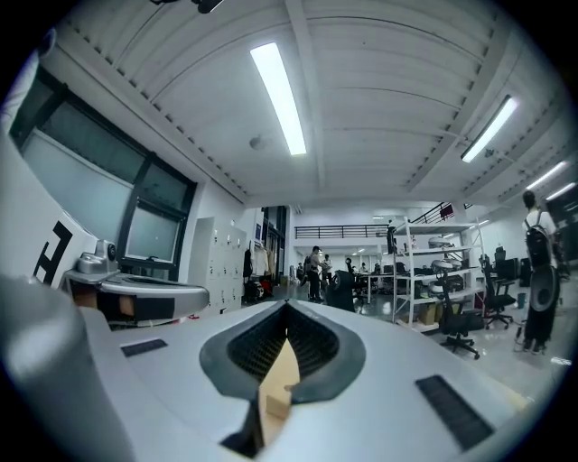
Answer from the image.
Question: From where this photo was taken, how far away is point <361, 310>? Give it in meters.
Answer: about 2.468m

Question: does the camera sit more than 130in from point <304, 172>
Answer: no

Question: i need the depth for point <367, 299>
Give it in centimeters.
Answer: about 335.3cm

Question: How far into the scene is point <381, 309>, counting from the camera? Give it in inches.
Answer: about 94.1in

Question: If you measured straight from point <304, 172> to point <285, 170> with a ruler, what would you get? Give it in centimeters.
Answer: about 34.1cm

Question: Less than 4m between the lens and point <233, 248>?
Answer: yes

